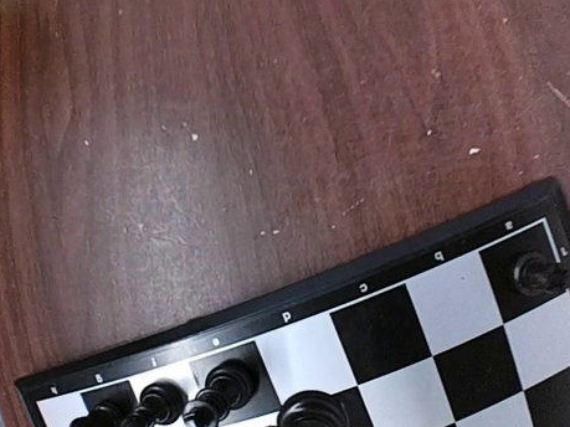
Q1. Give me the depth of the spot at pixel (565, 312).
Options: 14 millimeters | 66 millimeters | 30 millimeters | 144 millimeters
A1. 144 millimeters

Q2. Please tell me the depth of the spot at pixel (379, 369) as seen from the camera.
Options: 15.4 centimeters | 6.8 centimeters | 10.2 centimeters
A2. 15.4 centimeters

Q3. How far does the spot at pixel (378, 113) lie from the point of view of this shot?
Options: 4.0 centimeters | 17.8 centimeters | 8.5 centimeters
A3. 17.8 centimeters

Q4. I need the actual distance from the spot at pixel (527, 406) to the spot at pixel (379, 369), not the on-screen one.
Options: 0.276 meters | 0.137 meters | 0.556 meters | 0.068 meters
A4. 0.068 meters

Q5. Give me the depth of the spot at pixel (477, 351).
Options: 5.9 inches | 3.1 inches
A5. 5.9 inches

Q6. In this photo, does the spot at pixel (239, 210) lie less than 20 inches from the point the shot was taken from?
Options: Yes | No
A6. Yes

